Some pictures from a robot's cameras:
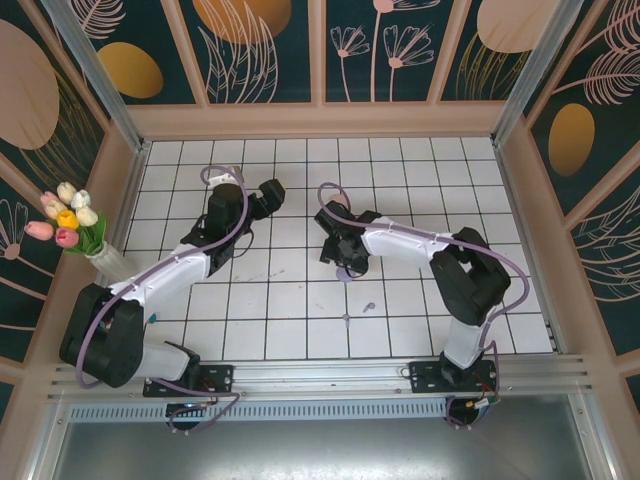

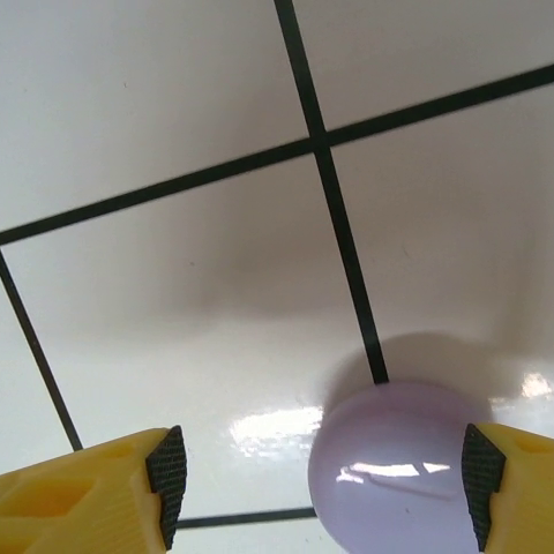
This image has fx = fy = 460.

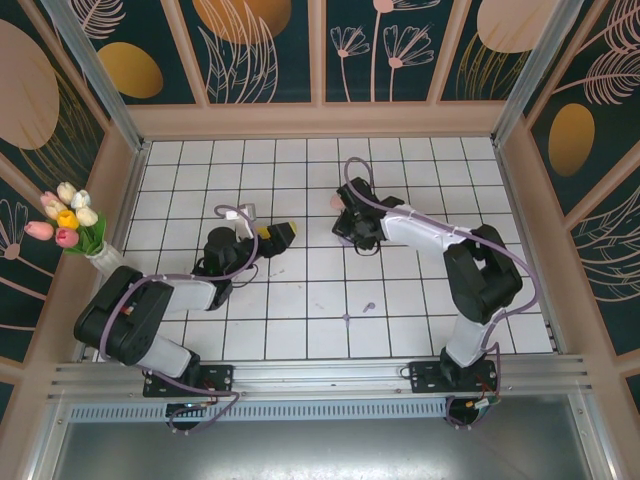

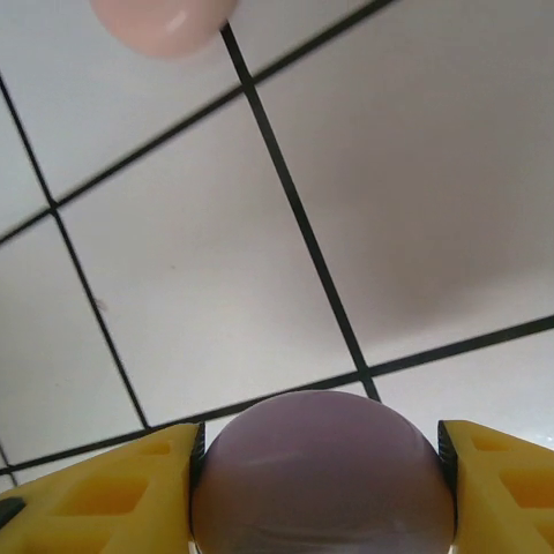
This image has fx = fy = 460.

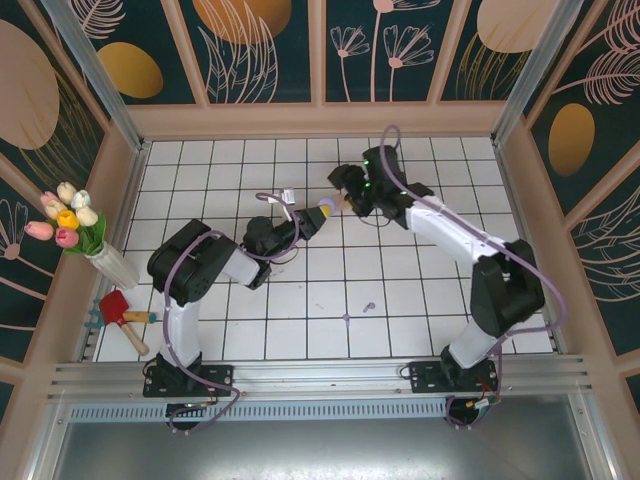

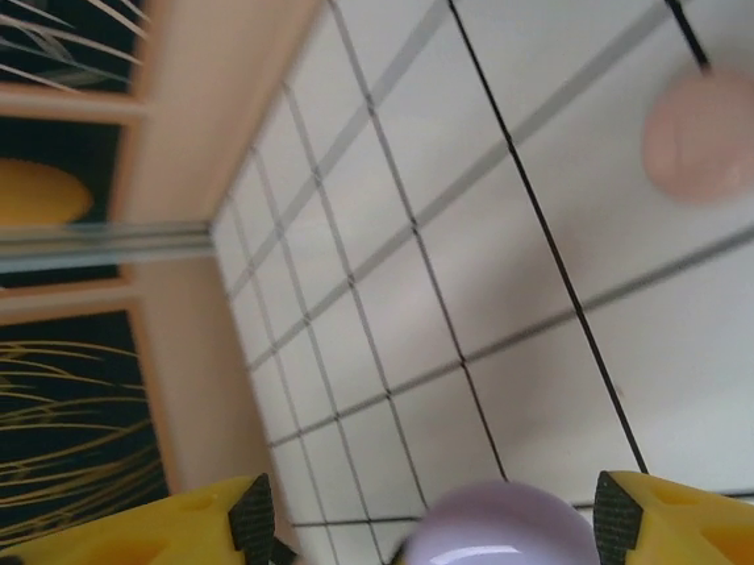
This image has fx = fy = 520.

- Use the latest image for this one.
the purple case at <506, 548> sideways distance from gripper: Right 0.017 metres.
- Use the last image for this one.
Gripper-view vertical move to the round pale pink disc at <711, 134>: Up.
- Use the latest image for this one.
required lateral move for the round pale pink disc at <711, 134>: Right.
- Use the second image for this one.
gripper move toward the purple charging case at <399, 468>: Right 0.019 metres; down 0.018 metres; forward 0.011 metres.
